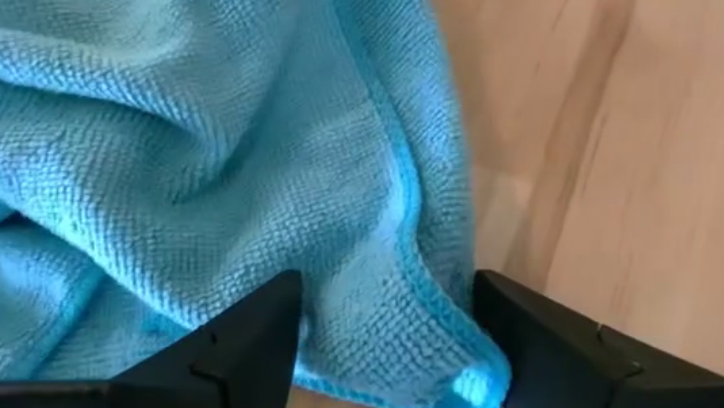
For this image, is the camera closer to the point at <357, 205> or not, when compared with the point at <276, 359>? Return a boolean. false
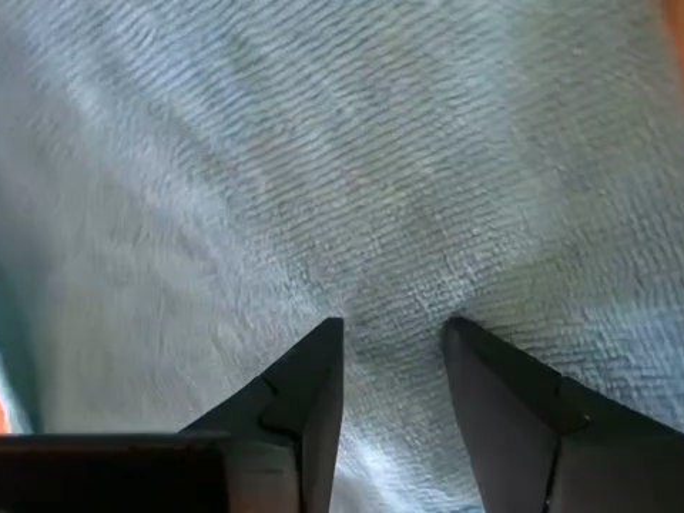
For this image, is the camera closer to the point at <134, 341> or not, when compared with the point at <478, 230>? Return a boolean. false
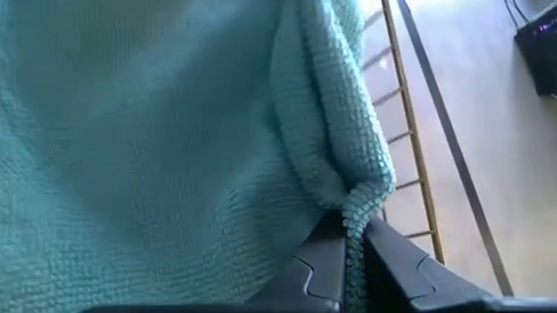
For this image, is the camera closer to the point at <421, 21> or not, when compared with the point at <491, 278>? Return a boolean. false
